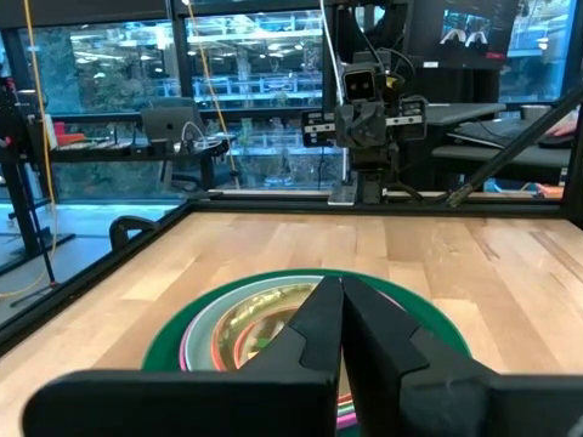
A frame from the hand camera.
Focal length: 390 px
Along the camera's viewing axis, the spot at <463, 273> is 51.7 centimeters out.
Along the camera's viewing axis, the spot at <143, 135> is 217.4 centimeters out.
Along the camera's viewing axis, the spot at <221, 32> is 279.2 centimeters out.
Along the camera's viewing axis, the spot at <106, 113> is 303.0 centimeters out.
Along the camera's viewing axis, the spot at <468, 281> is 49.9 centimeters out.
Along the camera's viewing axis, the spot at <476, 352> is 36.6 centimeters out.
